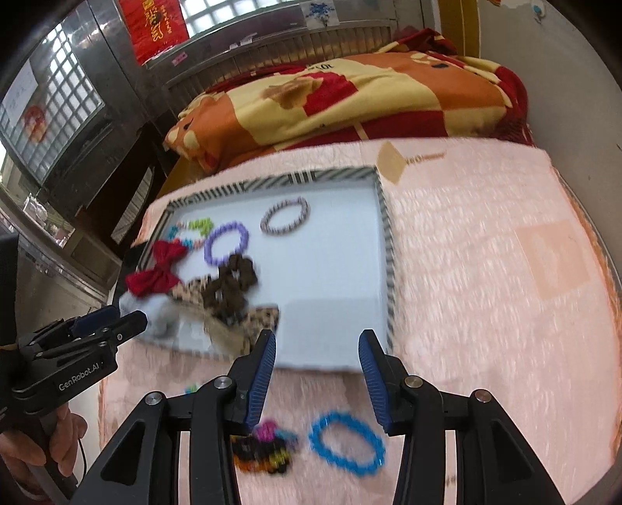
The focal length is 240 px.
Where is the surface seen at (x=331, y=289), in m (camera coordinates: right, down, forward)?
(0.018, 0.014, 0.235)

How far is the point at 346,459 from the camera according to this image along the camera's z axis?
158 millimetres

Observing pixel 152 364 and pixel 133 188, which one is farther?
pixel 133 188

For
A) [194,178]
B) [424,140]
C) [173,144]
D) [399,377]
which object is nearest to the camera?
[399,377]

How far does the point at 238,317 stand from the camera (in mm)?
223

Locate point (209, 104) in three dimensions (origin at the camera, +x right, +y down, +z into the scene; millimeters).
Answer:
(-199, -327, 340)

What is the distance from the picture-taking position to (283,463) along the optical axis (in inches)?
6.17

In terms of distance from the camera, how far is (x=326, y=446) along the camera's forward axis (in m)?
0.17

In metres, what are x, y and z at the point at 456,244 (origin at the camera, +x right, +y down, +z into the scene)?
(0.157, -0.034, 0.229)

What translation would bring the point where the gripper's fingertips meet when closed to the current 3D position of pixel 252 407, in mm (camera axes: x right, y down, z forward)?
(-22, 9, -57)

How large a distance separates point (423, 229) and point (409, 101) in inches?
7.48

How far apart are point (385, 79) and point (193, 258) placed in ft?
1.24

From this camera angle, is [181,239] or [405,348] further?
[181,239]

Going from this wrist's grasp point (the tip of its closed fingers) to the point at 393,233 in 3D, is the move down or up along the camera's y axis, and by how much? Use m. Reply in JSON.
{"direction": "up", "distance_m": 0.083}

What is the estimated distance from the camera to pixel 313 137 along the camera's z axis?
1.074 ft

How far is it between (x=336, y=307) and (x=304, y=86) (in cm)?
32.3

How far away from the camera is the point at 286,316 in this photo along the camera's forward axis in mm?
232

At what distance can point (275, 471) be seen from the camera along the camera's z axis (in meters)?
0.15

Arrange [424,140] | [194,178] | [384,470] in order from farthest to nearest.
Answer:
[194,178]
[424,140]
[384,470]

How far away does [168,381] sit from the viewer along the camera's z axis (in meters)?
0.23

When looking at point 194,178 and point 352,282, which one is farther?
point 194,178

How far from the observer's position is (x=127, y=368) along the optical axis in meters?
0.24

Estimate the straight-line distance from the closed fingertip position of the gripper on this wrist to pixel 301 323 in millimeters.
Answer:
97

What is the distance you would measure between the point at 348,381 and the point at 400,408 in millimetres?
133

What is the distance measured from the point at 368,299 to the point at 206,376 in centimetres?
18.5

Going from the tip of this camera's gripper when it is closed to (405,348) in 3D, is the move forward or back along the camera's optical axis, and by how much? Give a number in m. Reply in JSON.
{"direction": "forward", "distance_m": 0.065}

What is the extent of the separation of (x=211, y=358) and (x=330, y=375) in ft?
0.42
